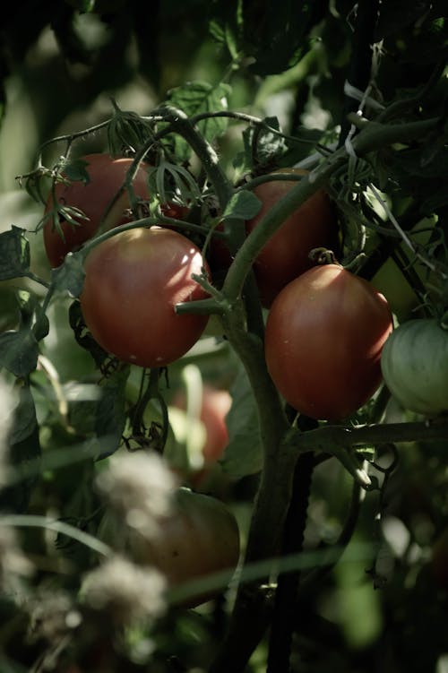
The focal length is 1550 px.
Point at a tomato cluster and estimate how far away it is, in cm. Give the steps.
Location: (286, 278)
Opposite edges: (47, 224), (380, 348)
Size in pixels = √((380 - 47)² + (348 - 224)²) = 355 px
Actual size ≈ 17.4 cm
Distance = focal length × actual size / size in pixels = 1550 × 17.4 / 355 = 76.0 cm
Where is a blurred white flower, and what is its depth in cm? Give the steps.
Location: (139, 489)
Opposite edges: (120, 455), (158, 531)
Size in pixels = √((158 - 120)² + (531 - 455)²) = 85 px
Actual size ≈ 3.4 cm
Distance = focal length × actual size / size in pixels = 1550 × 3.4 / 85 = 62.0 cm
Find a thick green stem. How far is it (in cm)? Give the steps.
Location: (312, 185)
Opposite edges: (222, 289), (437, 118)
Size in pixels = √((437 - 222)² + (289 - 118)²) = 275 px
Actual size ≈ 12.6 cm
Distance = focal length × actual size / size in pixels = 1550 × 12.6 / 275 = 71.0 cm
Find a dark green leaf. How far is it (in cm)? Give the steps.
Location: (242, 432)
Opposite edges: (241, 478), (242, 367)
Size in pixels = √((242 - 241)² + (478 - 367)²) = 111 px
Actual size ≈ 7.1 cm
Distance = focal length × actual size / size in pixels = 1550 × 7.1 / 111 = 99.1 cm
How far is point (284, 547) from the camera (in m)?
0.849
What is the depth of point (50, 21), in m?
1.012
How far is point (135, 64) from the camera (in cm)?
106.7
